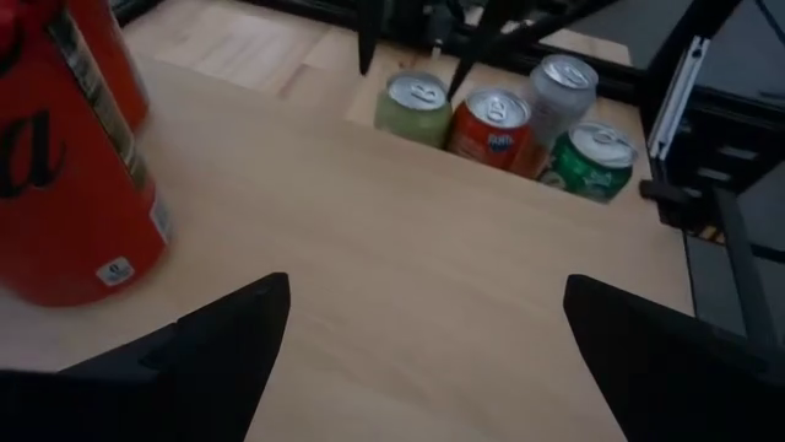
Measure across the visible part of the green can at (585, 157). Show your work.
Physical size ≈ 5.9 cm
Edges: (554, 147), (631, 172)
Size in pixels = √((631 - 554)² + (172 - 147)²) = 81 px
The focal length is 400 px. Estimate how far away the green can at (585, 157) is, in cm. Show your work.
Distance = focal length × physical size / size in pixels = 400 × 5.9 / 81 = 29.1 cm
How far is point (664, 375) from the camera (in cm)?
7.4
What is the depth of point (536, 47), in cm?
58.8
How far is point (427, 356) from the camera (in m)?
0.164
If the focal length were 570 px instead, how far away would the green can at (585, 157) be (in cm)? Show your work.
Distance = focal length × physical size / size in pixels = 570 × 5.9 / 81 = 41.5 cm
